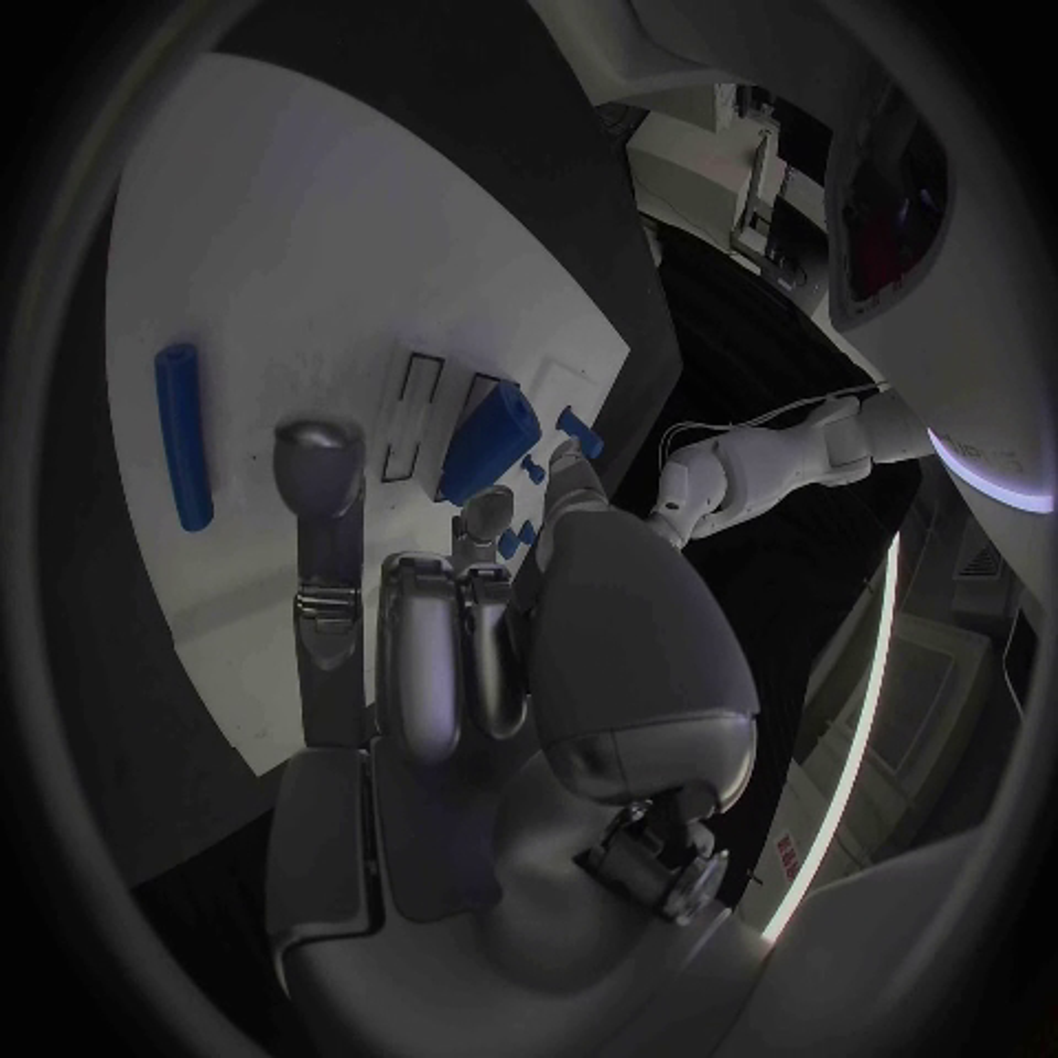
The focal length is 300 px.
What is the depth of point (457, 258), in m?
0.115
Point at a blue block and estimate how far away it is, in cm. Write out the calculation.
Position in the image: (486, 441)
Edges: (441, 487), (526, 402)
Apparent size = sqrt((526 - 441)^2 + (487 - 402)^2) = 120 px
Real size ≈ 6.3 cm
Distance from the camera = focal length * real size / apparent size = 300 * 6.3 / 120 = 15.8 cm
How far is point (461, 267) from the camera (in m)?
0.119
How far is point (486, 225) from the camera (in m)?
0.115
